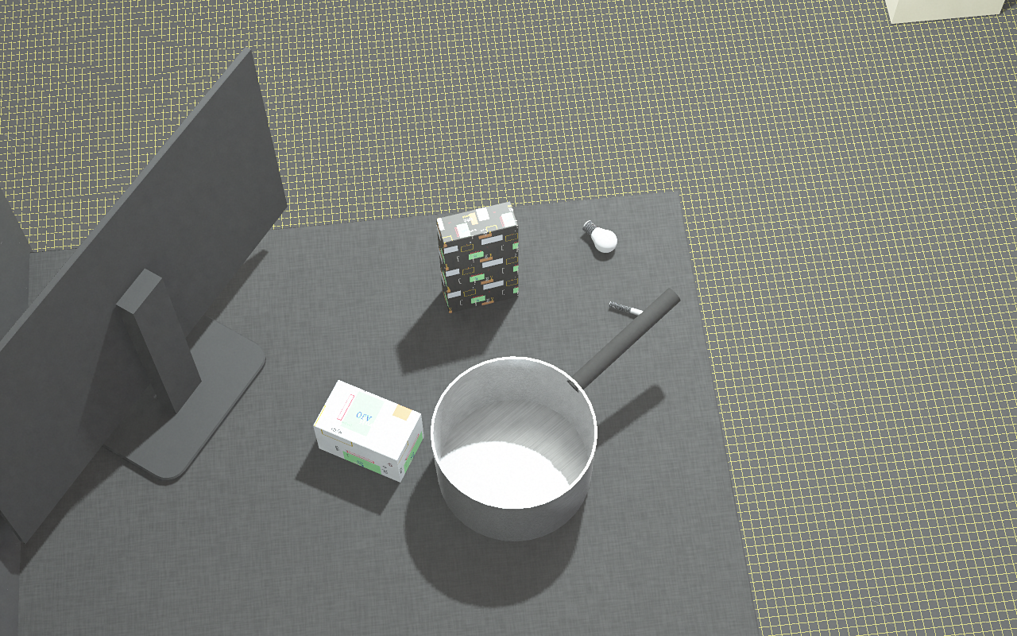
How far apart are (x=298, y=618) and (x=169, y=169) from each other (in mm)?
563

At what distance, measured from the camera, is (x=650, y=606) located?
204.2cm

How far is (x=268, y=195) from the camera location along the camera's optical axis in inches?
85.01

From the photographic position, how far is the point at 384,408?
209.1 centimetres

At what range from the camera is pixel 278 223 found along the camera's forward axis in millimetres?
3242

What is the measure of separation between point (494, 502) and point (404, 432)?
14.5 centimetres

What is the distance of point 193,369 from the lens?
7.014ft

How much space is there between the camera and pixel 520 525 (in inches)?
80.07

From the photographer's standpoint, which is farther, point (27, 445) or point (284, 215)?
point (284, 215)

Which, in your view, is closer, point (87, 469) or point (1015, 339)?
point (87, 469)

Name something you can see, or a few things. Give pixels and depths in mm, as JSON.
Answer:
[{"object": "monitor", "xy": [141, 312], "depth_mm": 1935}]

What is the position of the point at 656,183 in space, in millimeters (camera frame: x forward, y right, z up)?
(3278, 287, 261)

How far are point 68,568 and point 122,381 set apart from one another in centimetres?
24.3

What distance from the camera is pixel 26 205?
10.714ft

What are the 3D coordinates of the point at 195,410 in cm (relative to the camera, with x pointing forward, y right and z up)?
(215.9, -39.9, -11.8)

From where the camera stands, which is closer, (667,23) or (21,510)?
(21,510)

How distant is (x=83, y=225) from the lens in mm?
3243

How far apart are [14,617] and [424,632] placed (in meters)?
0.49
